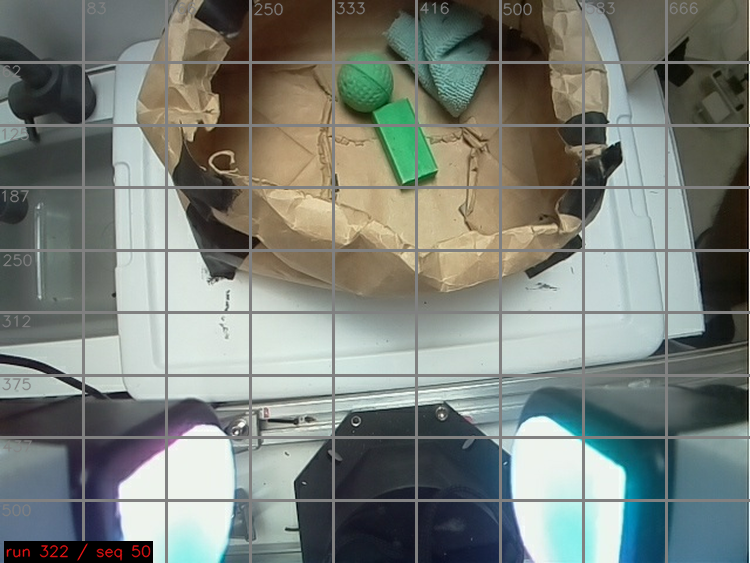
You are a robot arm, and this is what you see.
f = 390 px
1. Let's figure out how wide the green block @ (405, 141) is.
The green block @ (405, 141): about 34 millimetres.
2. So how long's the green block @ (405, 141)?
About 68 millimetres, I think.
